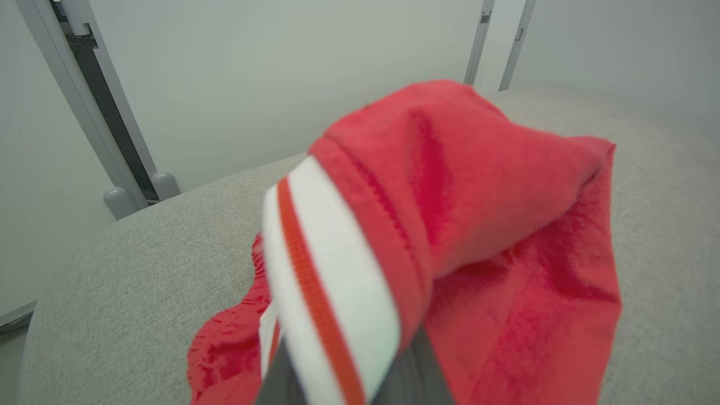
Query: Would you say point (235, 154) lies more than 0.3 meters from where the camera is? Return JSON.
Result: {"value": true}
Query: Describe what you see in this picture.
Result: A bunched-up red cloth with a white band and an orange-red stripe is close to the camera, with dark, blurry gripper fingers at the bottom edge. Behind it is a rounded, speckled grey surface. Pale panels with metal-coloured frames stand in the background.
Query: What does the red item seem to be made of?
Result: It seems to be made of soft, fuzzy fabric, like towelling.
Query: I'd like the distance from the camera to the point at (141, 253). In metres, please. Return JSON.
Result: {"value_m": 0.236}
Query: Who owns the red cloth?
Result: I can't tell from the photo who owns it.
